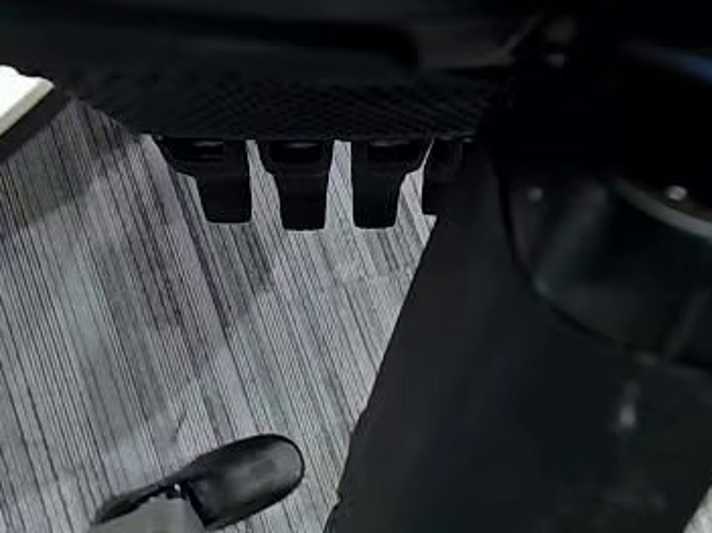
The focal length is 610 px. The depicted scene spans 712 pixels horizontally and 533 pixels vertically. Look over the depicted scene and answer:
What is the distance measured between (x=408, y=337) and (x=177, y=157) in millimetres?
77

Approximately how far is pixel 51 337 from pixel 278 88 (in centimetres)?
61.4

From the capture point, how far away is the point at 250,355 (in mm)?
637

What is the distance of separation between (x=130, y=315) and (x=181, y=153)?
544 mm

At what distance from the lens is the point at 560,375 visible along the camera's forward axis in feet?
0.164

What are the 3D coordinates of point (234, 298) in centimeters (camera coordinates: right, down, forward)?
(-12.7, 3.6, 64.7)

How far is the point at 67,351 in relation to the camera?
60.3 cm

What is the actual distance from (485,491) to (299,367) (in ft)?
1.970

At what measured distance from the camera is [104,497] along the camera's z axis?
580 millimetres

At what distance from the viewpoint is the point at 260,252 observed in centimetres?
66.5

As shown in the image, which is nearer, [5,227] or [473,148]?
[473,148]

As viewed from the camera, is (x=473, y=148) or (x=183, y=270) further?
(x=183, y=270)

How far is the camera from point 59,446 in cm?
58.2

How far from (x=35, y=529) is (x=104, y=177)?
35.1 cm

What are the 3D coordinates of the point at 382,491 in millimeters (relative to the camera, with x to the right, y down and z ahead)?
(3, 23, 62)

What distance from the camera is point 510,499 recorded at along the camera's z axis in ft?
0.180

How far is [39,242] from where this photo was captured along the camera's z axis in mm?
620

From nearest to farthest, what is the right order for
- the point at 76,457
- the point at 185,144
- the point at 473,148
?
the point at 473,148
the point at 185,144
the point at 76,457

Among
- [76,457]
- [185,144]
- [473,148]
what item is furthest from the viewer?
[76,457]

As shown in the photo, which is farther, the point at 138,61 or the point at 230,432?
the point at 230,432

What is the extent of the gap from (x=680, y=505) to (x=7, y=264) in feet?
2.196

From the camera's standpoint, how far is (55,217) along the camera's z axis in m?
0.628

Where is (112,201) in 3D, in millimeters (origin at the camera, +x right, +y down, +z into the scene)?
(-252, -66, 644)
